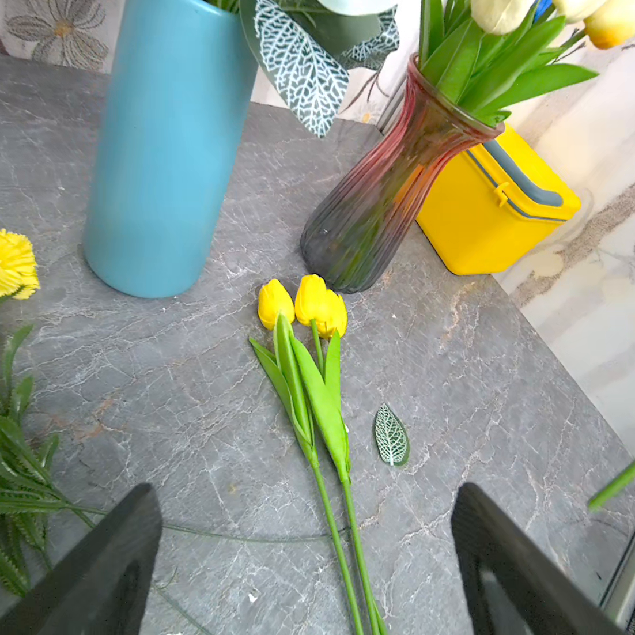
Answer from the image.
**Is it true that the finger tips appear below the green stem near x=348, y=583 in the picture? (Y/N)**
N

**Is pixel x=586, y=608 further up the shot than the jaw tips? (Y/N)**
N

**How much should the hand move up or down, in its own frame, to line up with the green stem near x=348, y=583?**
20.0 cm down

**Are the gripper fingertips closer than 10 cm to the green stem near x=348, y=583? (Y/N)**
N

